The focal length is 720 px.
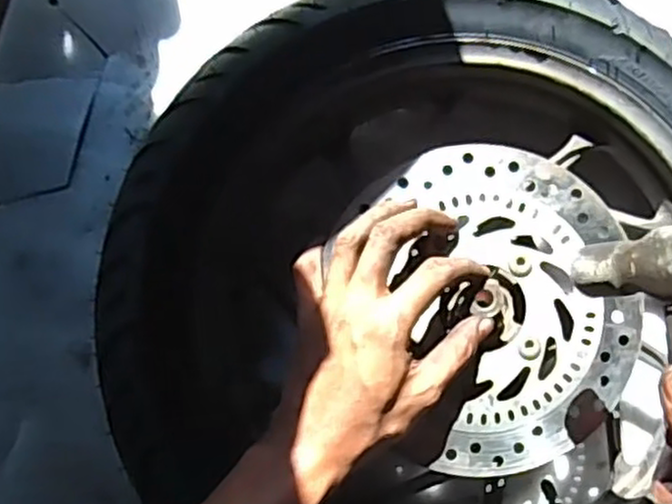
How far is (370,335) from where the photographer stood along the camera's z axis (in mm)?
408

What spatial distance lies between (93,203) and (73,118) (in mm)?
66

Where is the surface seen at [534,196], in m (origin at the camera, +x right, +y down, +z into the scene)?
(0.133, -0.037, 0.474)

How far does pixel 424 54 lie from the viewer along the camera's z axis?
52.3 centimetres

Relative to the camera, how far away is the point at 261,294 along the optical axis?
534 millimetres

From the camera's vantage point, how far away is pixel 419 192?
480 millimetres

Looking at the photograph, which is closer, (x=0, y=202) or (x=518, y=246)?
(x=518, y=246)

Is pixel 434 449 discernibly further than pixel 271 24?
No

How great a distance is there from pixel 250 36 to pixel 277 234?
0.133m

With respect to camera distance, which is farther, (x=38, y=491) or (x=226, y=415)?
(x=38, y=491)

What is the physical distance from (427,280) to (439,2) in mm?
208

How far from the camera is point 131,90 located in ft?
2.039

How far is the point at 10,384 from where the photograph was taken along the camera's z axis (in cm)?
58.0

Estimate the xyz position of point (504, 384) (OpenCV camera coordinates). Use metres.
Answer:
(0.110, 0.086, 0.455)

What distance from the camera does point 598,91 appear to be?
0.505 metres

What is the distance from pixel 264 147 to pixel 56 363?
231 millimetres

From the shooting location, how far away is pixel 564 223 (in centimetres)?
46.9

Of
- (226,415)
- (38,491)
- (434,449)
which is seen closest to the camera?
(434,449)

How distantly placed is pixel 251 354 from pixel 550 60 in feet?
0.973

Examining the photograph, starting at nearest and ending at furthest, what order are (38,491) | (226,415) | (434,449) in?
1. (434,449)
2. (226,415)
3. (38,491)

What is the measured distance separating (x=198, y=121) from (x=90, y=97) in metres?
0.153

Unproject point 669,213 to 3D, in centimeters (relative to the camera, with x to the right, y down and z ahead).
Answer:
(24.8, -3.0, 50.9)

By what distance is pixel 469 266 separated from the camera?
44.1 centimetres
